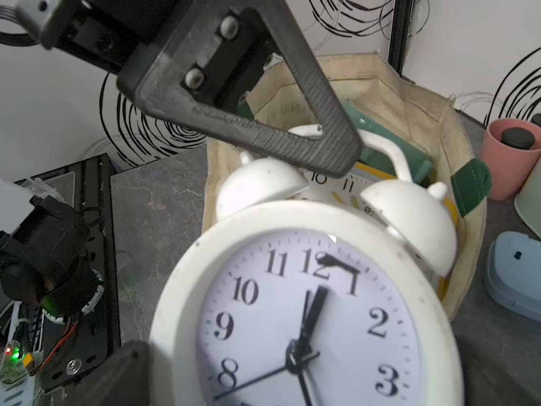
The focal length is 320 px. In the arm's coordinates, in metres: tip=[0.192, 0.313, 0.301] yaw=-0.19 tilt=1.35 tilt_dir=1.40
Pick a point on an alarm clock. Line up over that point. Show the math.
Alarm clock: at (303, 348)
Spot straight below the gripper: (297, 354)
Error right in the image ≈ 0.003 m
Error up in the image ≈ -0.003 m
Image right, in the arm's axes = (cos(yaw), sin(yaw)) = (cos(-0.19), sin(-0.19)) = (0.982, -0.189)
Image up, in the arm's axes = (-sin(yaw), cos(yaw)) = (0.189, 0.982)
Move = error right × image right + error up × image up = 0.003 × (0.982, -0.189) + (-0.003) × (0.189, 0.982) = (0.002, -0.004) m
Goal = tip + move = (0.192, 0.313) + (0.002, -0.004) = (0.194, 0.309) m
Distance to move = √(0.002² + (-0.004)²) = 0.004 m
Lined up already (within 0.02 m)? 0.004 < 0.02, so yes
